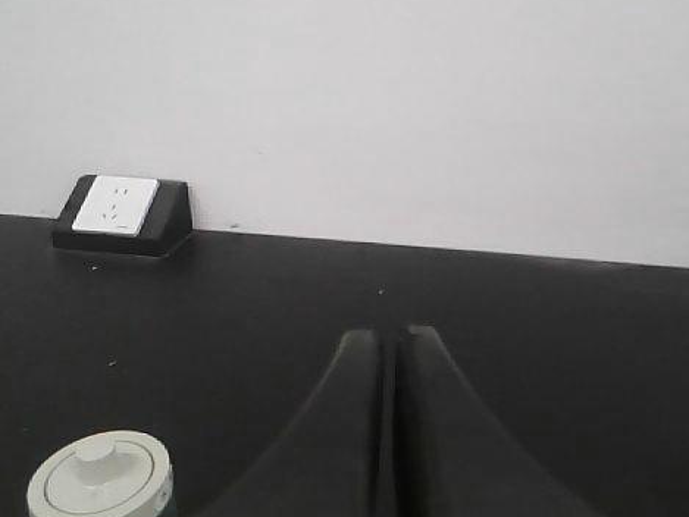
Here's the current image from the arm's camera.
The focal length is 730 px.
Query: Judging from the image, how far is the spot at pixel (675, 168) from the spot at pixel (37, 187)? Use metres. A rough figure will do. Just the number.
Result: 0.83
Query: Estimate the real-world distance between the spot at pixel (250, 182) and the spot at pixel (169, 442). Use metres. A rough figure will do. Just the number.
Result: 0.42
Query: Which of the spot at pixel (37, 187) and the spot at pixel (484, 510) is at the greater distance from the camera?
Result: spot at pixel (37, 187)
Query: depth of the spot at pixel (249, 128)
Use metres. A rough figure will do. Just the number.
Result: 0.91
